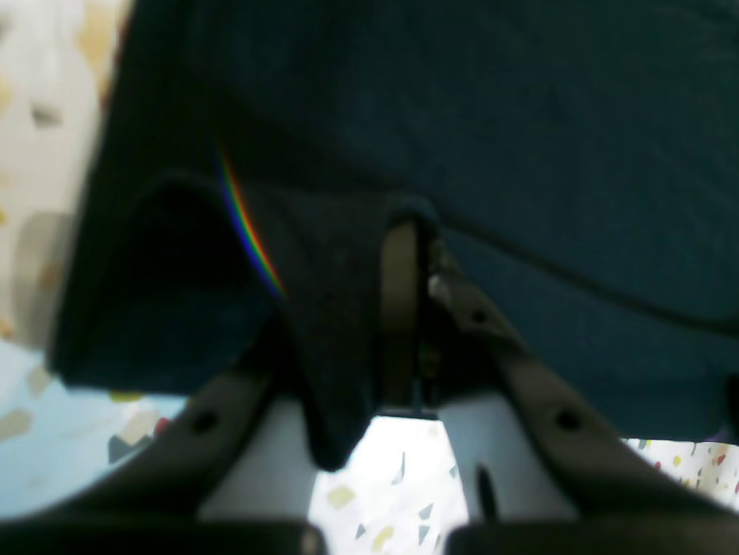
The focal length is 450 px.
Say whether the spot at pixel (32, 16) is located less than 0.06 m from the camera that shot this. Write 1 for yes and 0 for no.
0

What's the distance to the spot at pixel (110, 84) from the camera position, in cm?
12.6 cm

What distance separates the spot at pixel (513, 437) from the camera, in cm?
6.7 cm

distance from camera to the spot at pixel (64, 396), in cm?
12.9 cm

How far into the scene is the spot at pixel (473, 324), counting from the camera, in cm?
8.7 cm

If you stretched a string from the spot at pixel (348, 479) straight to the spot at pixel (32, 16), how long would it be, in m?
0.180 m

